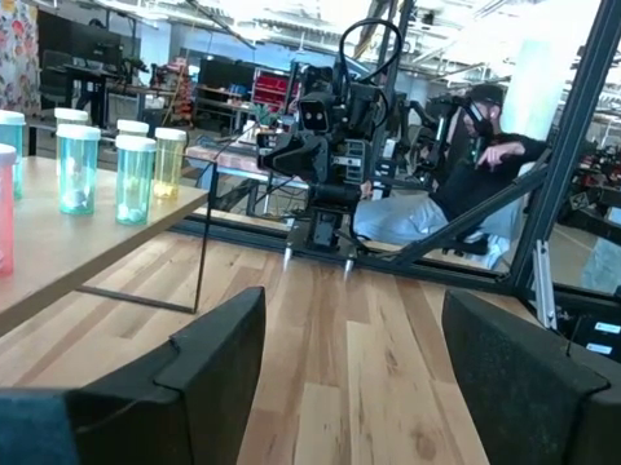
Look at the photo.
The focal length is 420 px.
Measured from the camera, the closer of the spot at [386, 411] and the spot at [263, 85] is the spot at [386, 411].
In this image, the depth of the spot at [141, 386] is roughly 6 centimetres.
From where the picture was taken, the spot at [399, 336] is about 52 centimetres away.
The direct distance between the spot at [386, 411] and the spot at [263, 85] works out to 419 centimetres.
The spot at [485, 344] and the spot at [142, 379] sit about 6 centimetres from each other.
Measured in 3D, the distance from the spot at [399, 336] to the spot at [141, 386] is 50 centimetres.
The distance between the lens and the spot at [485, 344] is 8 centimetres.
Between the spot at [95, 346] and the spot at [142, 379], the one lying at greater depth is the spot at [95, 346].
